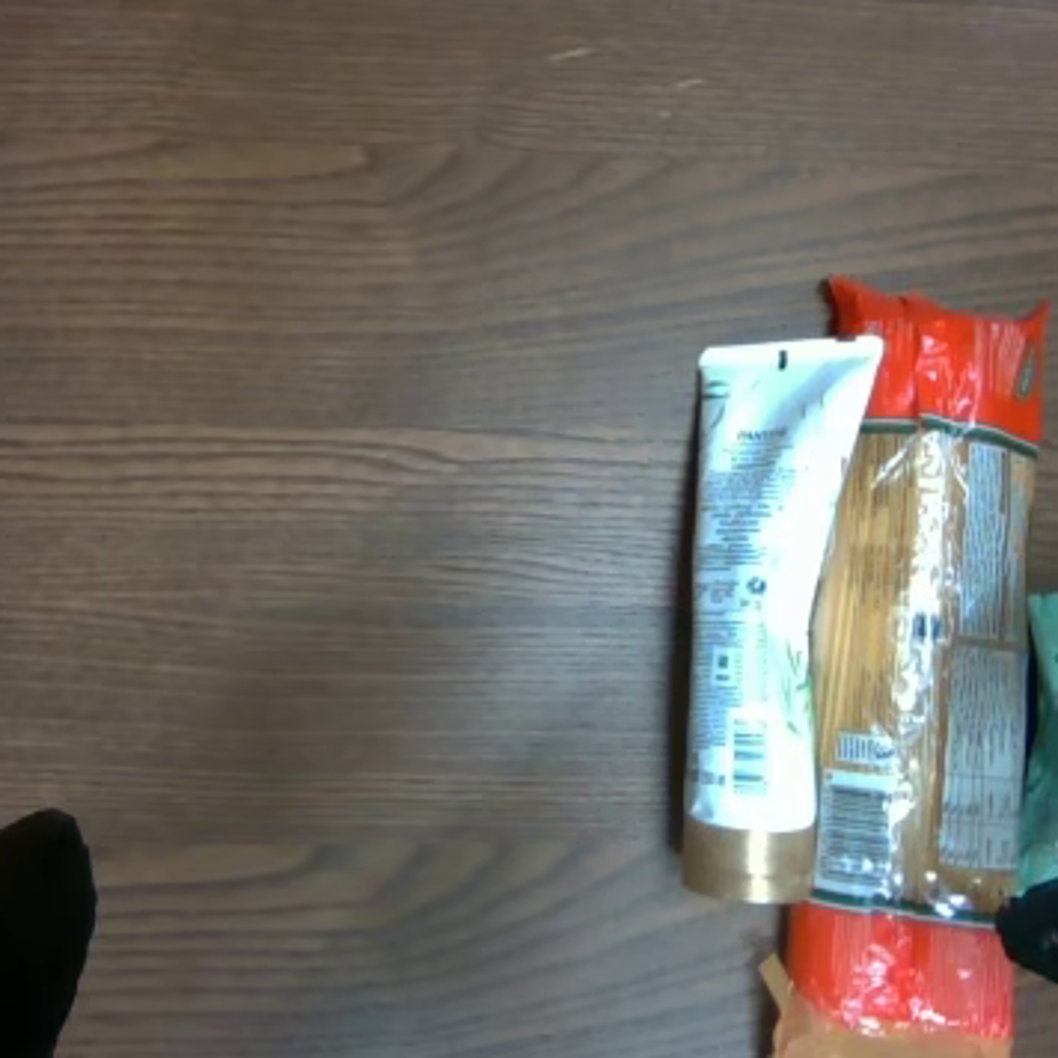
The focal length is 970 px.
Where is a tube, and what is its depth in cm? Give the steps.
Pixel: (786, 390)
Edges: (719, 895), (792, 344)
Span in pixels = √((792 − 719)² + (895 − 344)²) = 556 px
Physical span ≈ 20.8 cm
Depth = focal length × physical span / span in pixels = 970 × 20.8 / 556 = 36.3 cm
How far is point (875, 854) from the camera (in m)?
0.356
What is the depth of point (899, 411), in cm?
36.8
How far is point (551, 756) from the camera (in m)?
0.381
